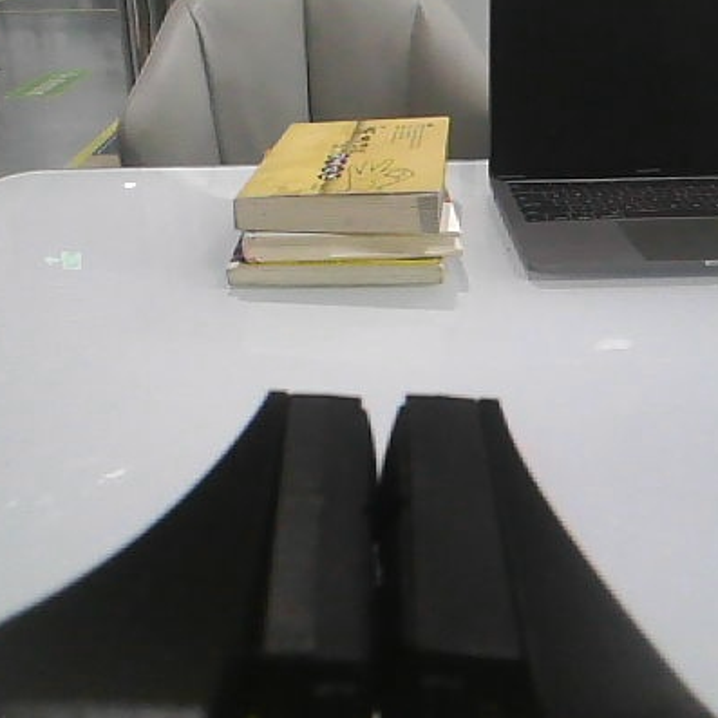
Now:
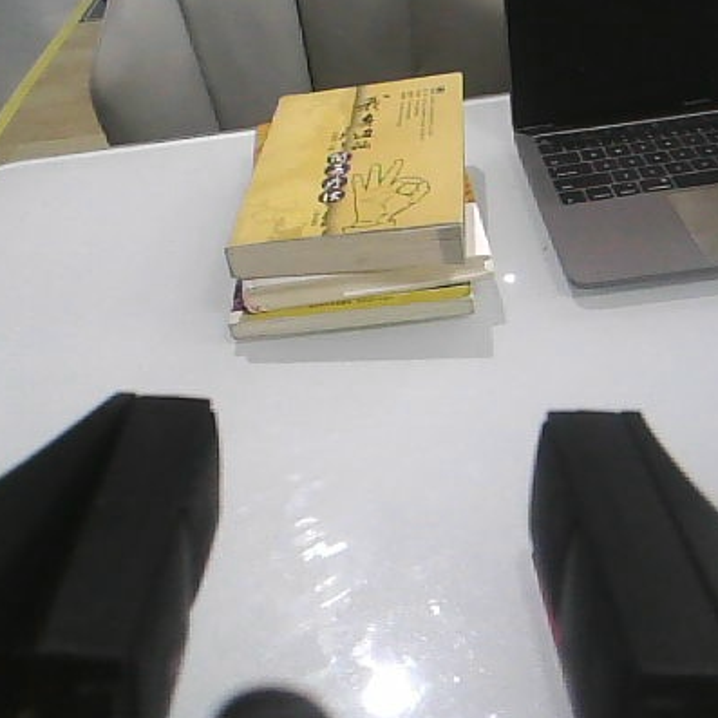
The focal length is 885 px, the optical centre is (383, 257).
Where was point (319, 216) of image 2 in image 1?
[317, 185]
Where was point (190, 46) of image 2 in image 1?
[210, 113]
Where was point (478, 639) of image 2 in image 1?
hidden
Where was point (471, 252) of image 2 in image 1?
[444, 228]
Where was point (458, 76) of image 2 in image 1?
[446, 119]
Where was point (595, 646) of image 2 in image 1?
on the gripper
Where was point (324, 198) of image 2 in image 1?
[323, 176]
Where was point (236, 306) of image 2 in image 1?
[234, 258]
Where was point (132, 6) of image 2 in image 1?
[166, 69]
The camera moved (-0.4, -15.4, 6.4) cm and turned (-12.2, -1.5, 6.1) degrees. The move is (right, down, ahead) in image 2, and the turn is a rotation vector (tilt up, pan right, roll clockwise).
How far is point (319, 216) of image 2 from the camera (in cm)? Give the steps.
Match in image 1: (317, 185)
Lens distortion: small
With the camera's turn undone = (317, 185) rotated by (12.2, 1.5, -6.1) degrees = (320, -4)
Disparity in y = -4 - 216 = -220 px
Pixels from centre = -4 - 257 = -261 px
Depth = (focal length · move down - pixels from centre · move ahead) / disparity = (885 · (-15.4) - (-261) · 6.4) / (-220) = (-13629 - (-1670.4)) / (-220) = -11958.6 / (-220) = 54.4 cm
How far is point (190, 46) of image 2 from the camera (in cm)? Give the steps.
Match in image 1: (210, 113)
Lens distortion: small
With the camera's turn undone = (210, 113) rotated by (12.2, 1.5, -6.1) degrees = (199, -69)
Disparity in y = -69 - 46 = -115 px
Pixels from centre = -69 - 257 = -326 px
Depth = (focal length · move down - pixels from centre · move ahead) / disparity = (885 · (-15.4) - (-326) · 6.4) / (-115) = (-13629 - (-2086.4)) / (-115) = -11542.6 / (-115) = 100.4 cm
